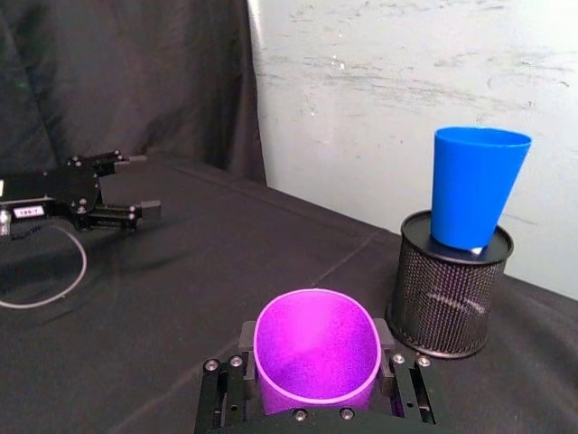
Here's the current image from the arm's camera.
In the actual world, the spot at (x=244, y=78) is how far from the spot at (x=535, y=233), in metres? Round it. 0.73
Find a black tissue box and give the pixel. no black tissue box in this image
